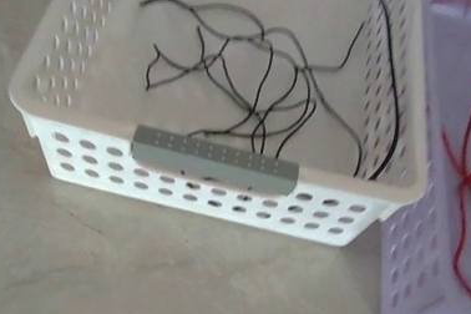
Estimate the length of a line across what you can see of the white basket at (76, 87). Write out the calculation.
True span ~ 21.9 cm
Edge pixels: (11, 82), (424, 82)
Apparent span = 424 - 11 = 413 px
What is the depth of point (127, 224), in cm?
29.7
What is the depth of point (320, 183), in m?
0.23
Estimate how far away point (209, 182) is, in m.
0.26
